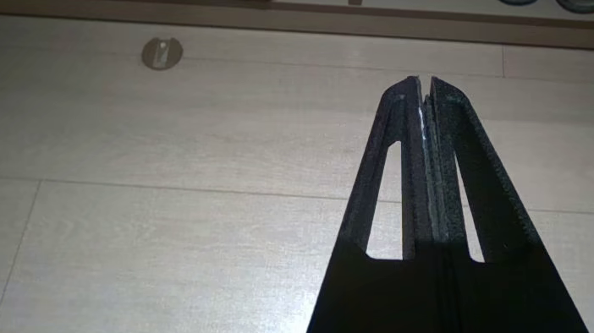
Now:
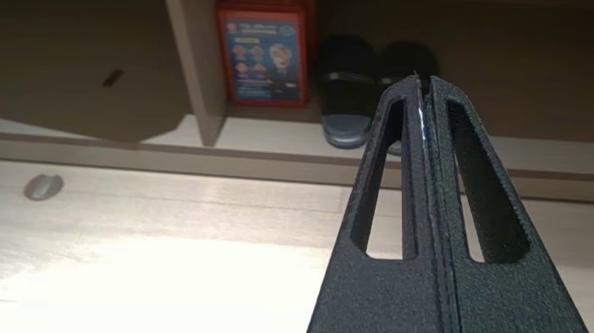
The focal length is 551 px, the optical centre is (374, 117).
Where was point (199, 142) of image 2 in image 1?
[344, 0]
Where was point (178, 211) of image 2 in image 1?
[322, 80]
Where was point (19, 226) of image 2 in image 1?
[150, 102]
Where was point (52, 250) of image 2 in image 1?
[196, 129]
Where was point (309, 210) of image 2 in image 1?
[469, 75]
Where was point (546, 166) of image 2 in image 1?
out of view
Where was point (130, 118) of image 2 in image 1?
out of view
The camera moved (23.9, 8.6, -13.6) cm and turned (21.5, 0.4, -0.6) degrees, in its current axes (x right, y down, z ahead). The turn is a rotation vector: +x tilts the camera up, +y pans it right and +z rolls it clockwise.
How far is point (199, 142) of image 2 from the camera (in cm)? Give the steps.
Match in image 1: (344, 0)
Lens distortion: small
With the camera's turn undone = (344, 0) rotated by (-21.5, -0.4, 0.6) degrees = (340, 209)
Parallax in x = 340 - 199 = 141 px
Pixels from centre = 340 - 374 = -34 px
Depth = (focal length * move right - pixels from centre * move ahead) / parallax = (551 * 23.9 - (-34) * (-13.6)) / 141 = (13168.9 - 462.4) / 141 = 12706.5 / 141 = 90.1 cm
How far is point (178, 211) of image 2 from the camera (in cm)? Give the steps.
Match in image 1: (322, 80)
Lens distortion: small
With the camera's turn undone = (322, 80) rotated by (-21.5, -0.4, 0.6) degrees = (315, 292)
Parallax in x = 315 - 178 = 137 px
Pixels from centre = 315 - 374 = -59 px
Depth = (focal length * move right - pixels from centre * move ahead) / parallax = (551 * 23.9 - (-59) * (-13.6)) / 137 = (13168.9 - 802.4) / 137 = 12366.5 / 137 = 90.3 cm
